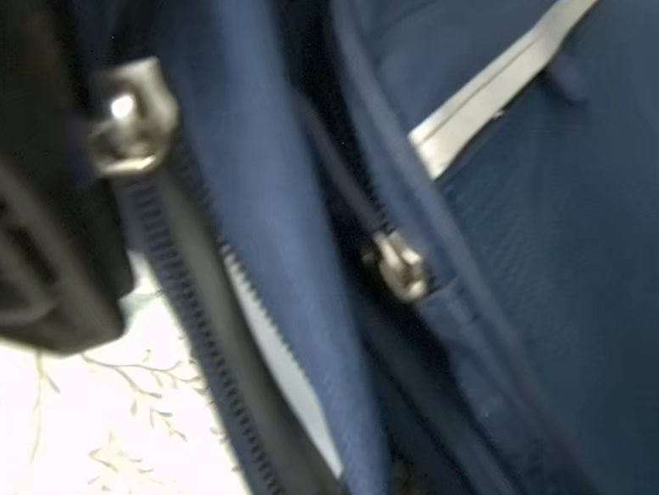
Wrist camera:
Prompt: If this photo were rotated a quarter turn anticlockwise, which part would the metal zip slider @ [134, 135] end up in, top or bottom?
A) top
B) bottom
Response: B

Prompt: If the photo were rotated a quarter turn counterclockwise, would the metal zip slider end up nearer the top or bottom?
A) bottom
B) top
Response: A

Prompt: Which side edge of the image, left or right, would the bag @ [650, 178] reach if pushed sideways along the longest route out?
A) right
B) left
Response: B

